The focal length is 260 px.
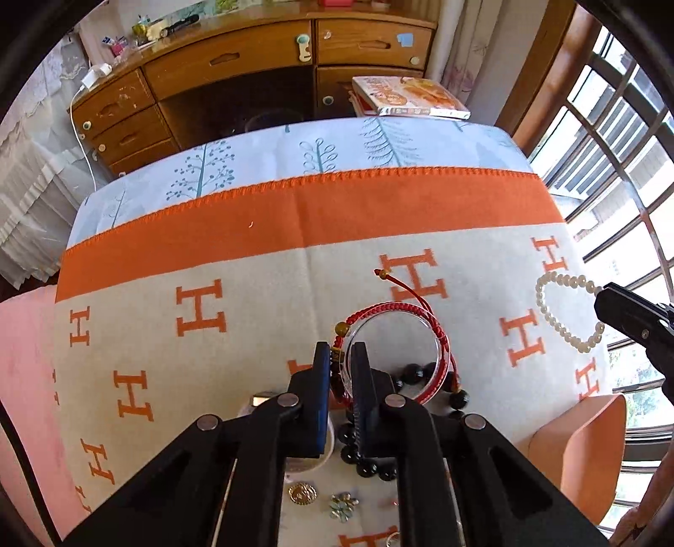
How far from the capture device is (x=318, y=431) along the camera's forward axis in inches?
2.76

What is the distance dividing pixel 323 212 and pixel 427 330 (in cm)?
12.8

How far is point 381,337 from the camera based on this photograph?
0.181m

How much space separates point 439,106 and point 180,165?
1.729ft

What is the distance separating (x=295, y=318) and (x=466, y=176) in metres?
0.226

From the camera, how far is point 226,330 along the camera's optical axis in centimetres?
18.0

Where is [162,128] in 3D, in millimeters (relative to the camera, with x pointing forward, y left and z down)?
(592, 570, -517)

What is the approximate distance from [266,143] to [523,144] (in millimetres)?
724

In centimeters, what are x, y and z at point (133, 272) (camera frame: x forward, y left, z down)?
(19.5, 19.5, -1.3)

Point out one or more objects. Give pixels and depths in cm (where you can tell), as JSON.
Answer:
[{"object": "orange-and-beige H-pattern blanket", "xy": [252, 294], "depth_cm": 19.0}, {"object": "pink box", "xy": [590, 446]}, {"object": "black bead bracelet", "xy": [370, 462]}, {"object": "red cord bracelet", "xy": [405, 312]}, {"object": "gold charm", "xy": [302, 492], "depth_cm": 13.9}]

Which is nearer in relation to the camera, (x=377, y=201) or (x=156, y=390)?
(x=156, y=390)

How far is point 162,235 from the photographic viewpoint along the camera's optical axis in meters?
0.207

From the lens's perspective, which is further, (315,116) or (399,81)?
(315,116)

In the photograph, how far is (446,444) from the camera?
0.209 ft

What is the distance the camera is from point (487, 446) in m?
0.052

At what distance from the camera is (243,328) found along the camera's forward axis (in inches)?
7.14

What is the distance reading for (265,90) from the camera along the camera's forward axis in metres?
0.596
